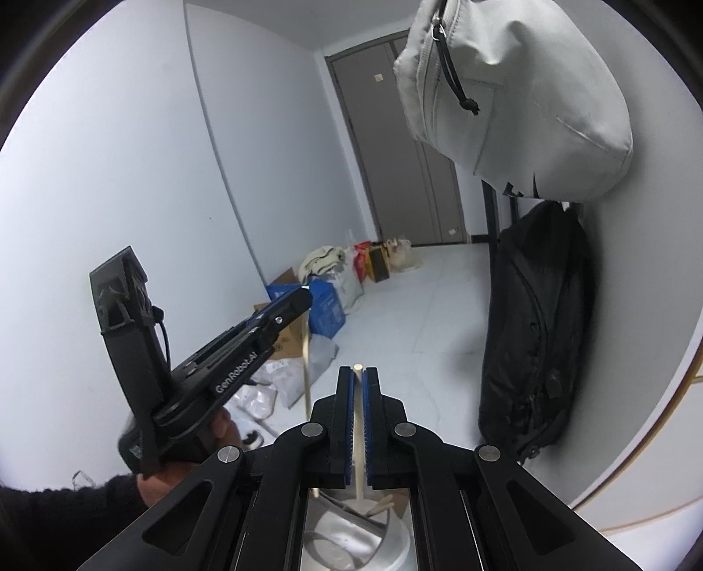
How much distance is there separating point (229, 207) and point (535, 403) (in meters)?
1.375

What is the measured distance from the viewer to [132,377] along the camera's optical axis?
0.319 feet

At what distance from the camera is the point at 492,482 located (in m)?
0.050

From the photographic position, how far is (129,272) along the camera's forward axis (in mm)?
105

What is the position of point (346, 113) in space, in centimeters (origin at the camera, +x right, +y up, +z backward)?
(-11.8, 168.9, -195.6)

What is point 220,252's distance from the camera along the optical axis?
1131 millimetres

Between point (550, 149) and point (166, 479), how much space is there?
350 millimetres

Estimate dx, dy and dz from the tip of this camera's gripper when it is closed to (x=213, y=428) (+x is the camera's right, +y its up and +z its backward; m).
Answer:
(-0.093, -0.041, -0.011)

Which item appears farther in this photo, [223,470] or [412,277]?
[412,277]

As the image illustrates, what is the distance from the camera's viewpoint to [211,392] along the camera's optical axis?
0.116 metres

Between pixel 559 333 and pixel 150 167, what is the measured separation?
133.8 cm

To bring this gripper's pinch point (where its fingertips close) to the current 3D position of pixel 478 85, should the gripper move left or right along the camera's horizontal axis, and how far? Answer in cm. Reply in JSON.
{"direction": "right", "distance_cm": 8.9}

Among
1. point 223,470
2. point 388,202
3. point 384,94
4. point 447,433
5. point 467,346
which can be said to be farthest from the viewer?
point 388,202

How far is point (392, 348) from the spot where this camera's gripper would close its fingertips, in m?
1.189

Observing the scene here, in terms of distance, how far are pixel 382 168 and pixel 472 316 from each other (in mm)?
1563

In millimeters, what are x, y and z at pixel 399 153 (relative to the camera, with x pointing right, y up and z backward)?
(338, 1286, -2035)

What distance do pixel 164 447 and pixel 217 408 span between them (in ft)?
0.135

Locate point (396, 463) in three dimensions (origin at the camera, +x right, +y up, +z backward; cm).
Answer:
(1.0, -4.5, -6.7)

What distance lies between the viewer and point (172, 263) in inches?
35.90

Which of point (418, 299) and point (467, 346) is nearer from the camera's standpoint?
point (467, 346)

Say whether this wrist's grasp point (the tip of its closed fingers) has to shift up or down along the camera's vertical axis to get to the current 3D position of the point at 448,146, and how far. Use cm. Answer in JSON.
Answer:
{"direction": "up", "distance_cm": 19.1}

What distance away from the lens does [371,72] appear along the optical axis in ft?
5.435

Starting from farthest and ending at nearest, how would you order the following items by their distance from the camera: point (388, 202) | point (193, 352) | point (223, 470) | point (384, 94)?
point (388, 202)
point (384, 94)
point (193, 352)
point (223, 470)

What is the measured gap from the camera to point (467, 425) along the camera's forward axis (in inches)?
32.14

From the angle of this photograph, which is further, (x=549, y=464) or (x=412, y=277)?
(x=412, y=277)

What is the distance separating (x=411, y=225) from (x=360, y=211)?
1.593 feet

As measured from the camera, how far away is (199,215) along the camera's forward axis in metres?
1.009
